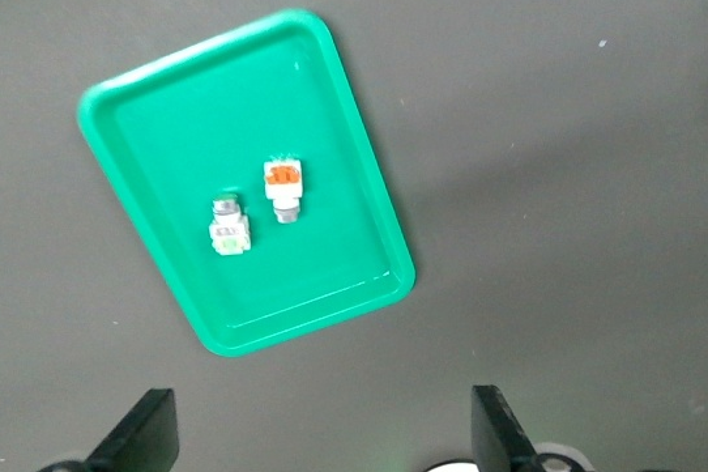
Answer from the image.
Can you tell whether the tray is broader than 6.3 inches? (Y/N) Y.
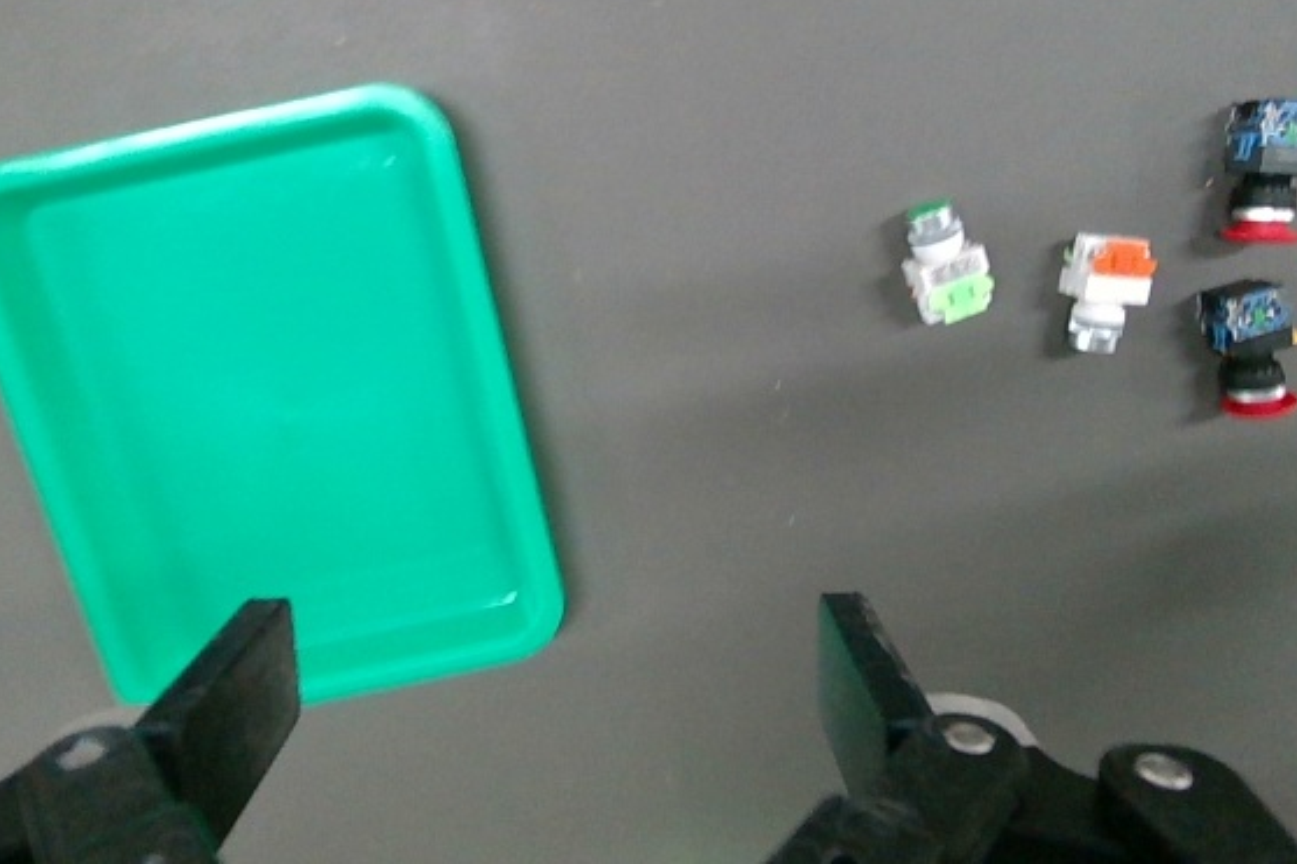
Can you tell whether the green tray is broader than 22 inches? (Y/N) N.
